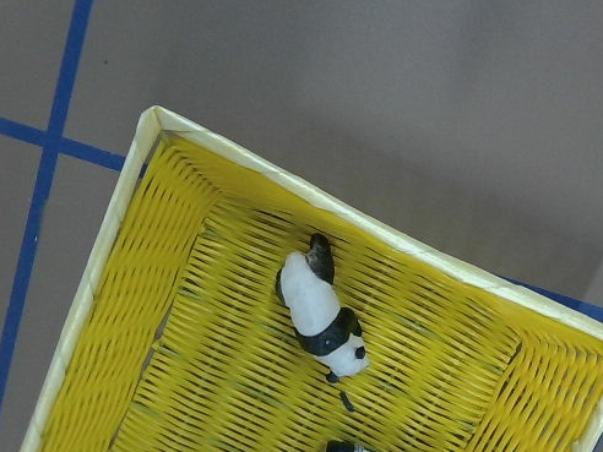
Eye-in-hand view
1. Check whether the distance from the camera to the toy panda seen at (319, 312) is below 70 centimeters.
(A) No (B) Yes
B
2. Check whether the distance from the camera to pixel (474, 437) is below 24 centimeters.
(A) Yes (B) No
B
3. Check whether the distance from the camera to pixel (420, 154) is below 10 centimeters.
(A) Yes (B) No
B
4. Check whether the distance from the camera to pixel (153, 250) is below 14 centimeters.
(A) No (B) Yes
A
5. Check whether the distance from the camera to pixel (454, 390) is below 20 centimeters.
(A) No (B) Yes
A
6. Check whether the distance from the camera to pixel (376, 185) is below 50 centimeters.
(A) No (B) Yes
B
